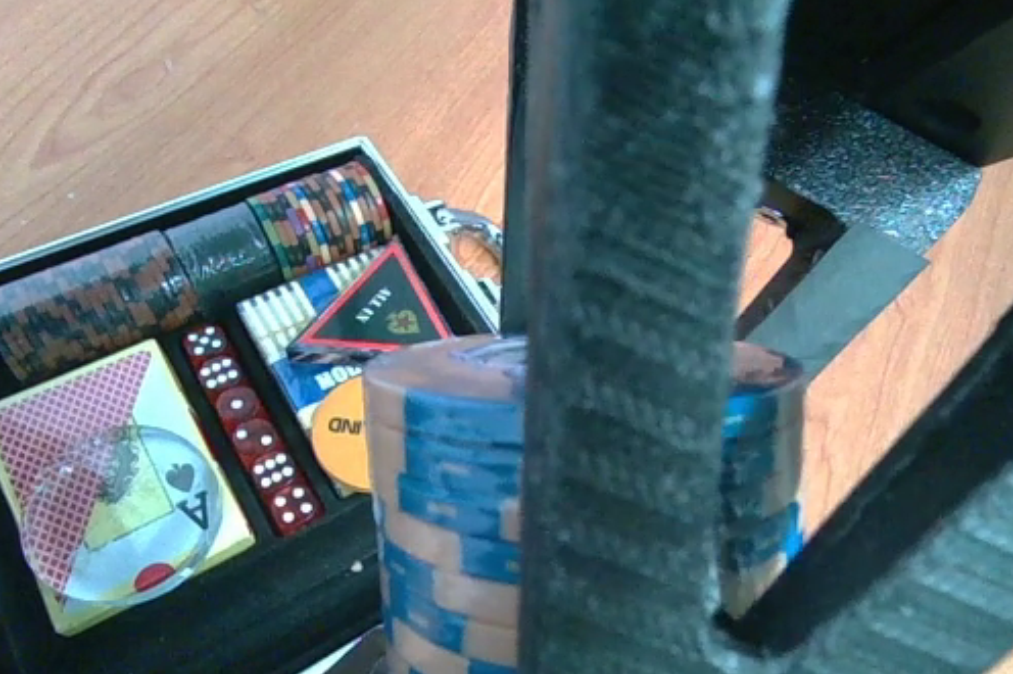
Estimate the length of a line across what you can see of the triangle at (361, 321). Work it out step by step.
Real size ≈ 5.6 cm
Edges: (297, 359), (423, 287)
Apparent size = √((423 - 297)² + (359 - 287)²) = 145 px
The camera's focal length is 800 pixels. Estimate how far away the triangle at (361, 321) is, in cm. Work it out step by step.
Depth = focal length · real size / apparent size = 800 · 5.6 / 145 = 30.9 cm
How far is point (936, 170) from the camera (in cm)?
10.6
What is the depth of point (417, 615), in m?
0.063
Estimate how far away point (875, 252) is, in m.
0.105
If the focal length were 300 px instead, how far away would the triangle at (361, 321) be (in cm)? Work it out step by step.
Depth = focal length · real size / apparent size = 300 · 5.6 / 145 = 11.6 cm
